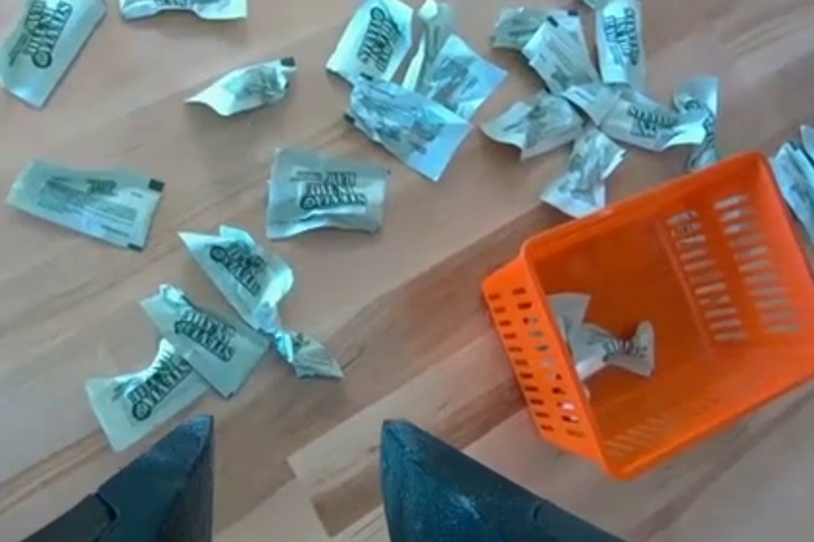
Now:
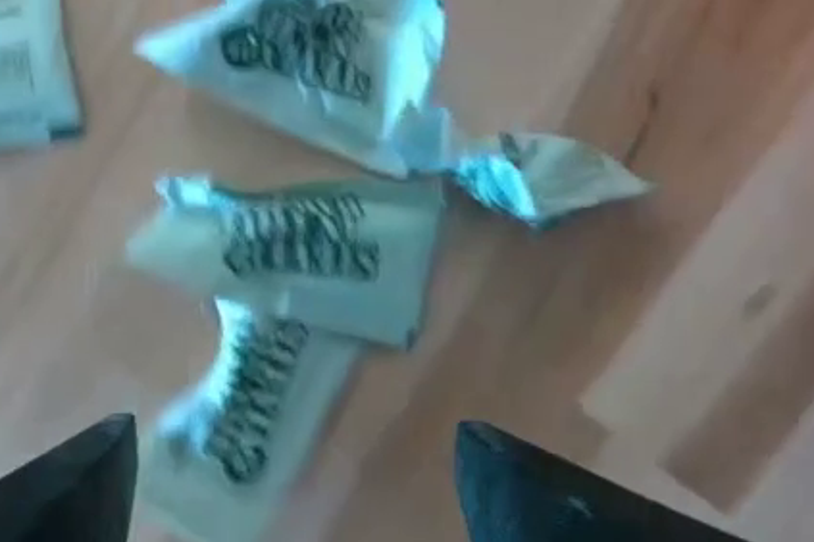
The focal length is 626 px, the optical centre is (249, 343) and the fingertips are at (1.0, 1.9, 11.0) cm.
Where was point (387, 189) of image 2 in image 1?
[247, 331]
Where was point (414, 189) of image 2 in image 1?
[258, 336]
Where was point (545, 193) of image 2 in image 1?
[304, 360]
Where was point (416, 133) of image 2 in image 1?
[265, 314]
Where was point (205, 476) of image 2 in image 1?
[123, 407]
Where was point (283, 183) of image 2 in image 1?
[209, 309]
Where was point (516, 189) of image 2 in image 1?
[293, 353]
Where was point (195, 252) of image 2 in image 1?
[164, 315]
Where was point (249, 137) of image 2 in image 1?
[204, 285]
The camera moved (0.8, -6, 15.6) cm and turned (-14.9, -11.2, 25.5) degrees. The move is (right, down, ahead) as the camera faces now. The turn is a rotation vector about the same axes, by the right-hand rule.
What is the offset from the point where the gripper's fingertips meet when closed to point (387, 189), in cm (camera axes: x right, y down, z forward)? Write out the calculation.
Match in image 1: (247, 331)
Lens distortion: small
With the camera's turn undone = (247, 331) rotated by (14.9, 11.2, -25.5) degrees = (327, 141)
Disparity in x = 327 - 387 = -60 px
Pixels from centre = 327 - 249 = 78 px
Depth = (focal length × move right - pixels from centre × move ahead) / disparity = (626 × 0.8 - 78 × 15.6) / (-60) = (500.8 - 1216.8) / (-60) = -716 / (-60) = 11.9 cm
Right of the camera = (x - centre x) × depth / focal length = (387 - 249) × 11.9 / 626 = 2.6 cm
Down from the camera = (y - centre y) × depth / focal length = (189 - 343) × 11.9 / 626 = -2.9 cm
From the fingertips = (right, down, depth) - fingertips = (2.6, -2.9, 11.9) - (1.0, 1.9, 11.0) = (1.6, -4.8, 0.9) cm
Would closing now pinch that exact spot? no
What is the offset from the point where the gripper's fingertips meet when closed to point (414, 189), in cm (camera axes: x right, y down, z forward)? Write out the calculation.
Match in image 1: (258, 336)
Lens distortion: small
With the camera's turn undone = (258, 336) rotated by (14.9, 11.2, -25.5) degrees = (340, 140)
Disparity in x = 340 - 414 = -74 px
Pixels from centre = 340 - 249 = 91 px
Depth = (focal length × move right - pixels from centre × move ahead) / disparity = (626 × 0.8 - 91 × 15.6) / (-74) = (500.8 - 1419.6) / (-74) = -918.8 / (-74) = 12.4 cm
Right of the camera = (x - centre x) × depth / focal length = (414 - 249) × 12.4 / 626 = 3.3 cm
Down from the camera = (y - centre y) × depth / focal length = (189 - 343) × 12.4 / 626 = -3.1 cm
From the fingertips = (right, down, depth) - fingertips = (3.3, -3.1, 12.4) - (1.0, 1.9, 11.0) = (2.3, -5.0, 1.4) cm
Would closing now pinch that exact spot? no
